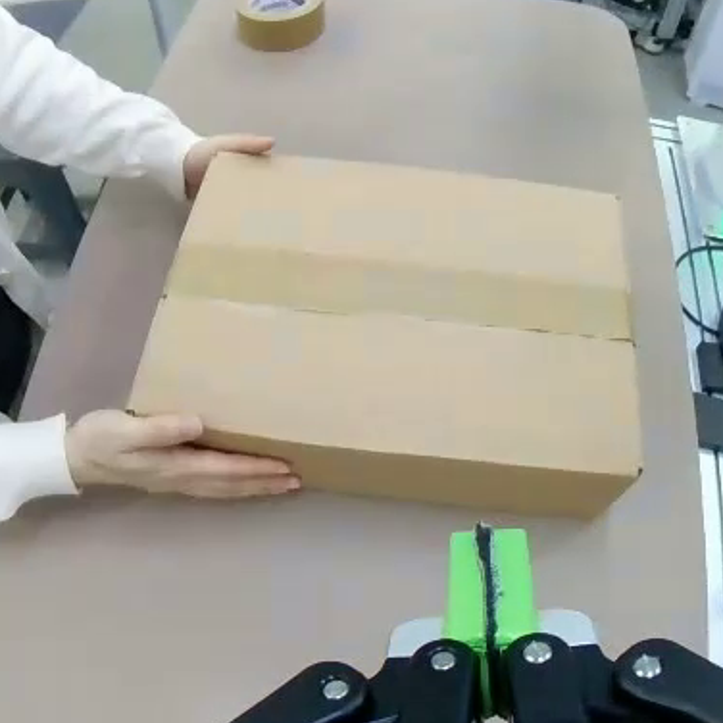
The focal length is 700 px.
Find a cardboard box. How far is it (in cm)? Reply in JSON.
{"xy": [406, 333], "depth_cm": 48.9}
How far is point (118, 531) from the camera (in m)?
0.509
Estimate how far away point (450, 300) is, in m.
0.504
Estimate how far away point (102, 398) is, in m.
0.560
